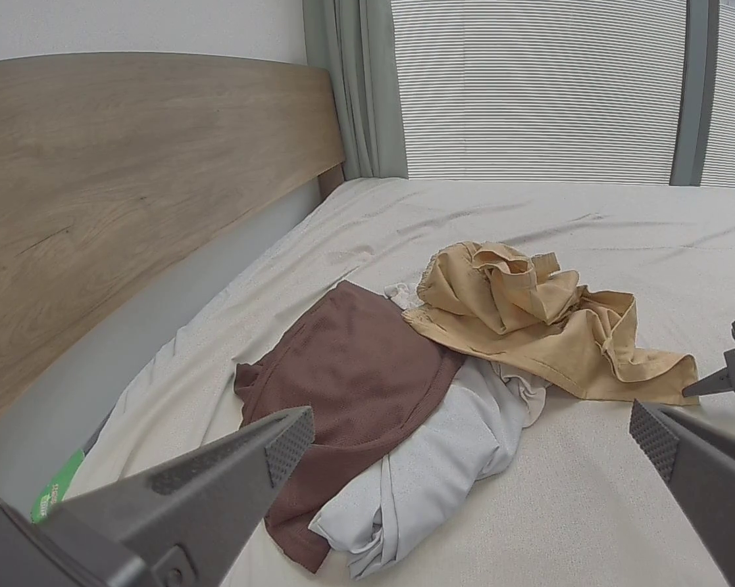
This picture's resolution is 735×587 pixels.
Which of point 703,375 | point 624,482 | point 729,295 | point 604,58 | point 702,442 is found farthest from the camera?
point 604,58

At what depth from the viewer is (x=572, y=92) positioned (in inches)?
42.84

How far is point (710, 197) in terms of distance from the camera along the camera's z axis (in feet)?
2.815

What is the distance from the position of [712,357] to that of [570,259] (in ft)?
1.207

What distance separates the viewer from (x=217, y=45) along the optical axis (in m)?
0.729

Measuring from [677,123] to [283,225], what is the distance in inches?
68.32

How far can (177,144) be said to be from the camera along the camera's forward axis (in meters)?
0.616

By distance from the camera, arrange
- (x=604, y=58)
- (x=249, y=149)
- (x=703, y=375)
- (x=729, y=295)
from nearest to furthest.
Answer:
(x=703, y=375) → (x=729, y=295) → (x=249, y=149) → (x=604, y=58)

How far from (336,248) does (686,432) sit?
80.4cm

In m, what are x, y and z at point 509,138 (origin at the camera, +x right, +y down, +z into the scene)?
(0.585, -0.662, 1.261)

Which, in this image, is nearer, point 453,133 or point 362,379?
point 362,379

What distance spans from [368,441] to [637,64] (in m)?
1.685

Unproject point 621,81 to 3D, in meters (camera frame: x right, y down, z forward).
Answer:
(1.042, -0.898, 0.996)

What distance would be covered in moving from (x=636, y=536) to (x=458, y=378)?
265mm

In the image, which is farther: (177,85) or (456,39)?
(456,39)

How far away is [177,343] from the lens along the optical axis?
0.584m

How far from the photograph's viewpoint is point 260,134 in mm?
865

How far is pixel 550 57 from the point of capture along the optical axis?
104.4 cm

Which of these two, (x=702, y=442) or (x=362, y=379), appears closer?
(x=702, y=442)

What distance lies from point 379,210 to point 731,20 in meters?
1.749

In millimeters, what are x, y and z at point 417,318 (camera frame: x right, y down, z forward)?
(73, 37, 508)

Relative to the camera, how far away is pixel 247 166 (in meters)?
0.828

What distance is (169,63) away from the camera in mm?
556
